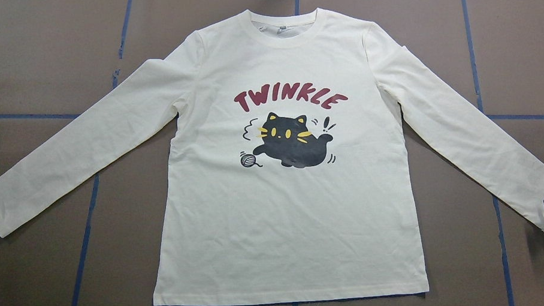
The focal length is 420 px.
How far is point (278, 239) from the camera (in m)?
0.80
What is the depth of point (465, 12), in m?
1.01
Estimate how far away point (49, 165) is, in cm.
85.4
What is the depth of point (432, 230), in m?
0.82
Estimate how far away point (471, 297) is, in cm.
77.2
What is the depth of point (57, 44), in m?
0.96
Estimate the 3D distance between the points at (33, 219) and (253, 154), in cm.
44.3
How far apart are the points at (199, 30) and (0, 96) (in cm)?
44.9
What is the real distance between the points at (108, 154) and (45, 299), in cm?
29.1
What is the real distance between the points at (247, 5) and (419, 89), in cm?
45.7
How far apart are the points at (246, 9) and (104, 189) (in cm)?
52.2
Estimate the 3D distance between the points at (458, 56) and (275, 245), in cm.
59.8
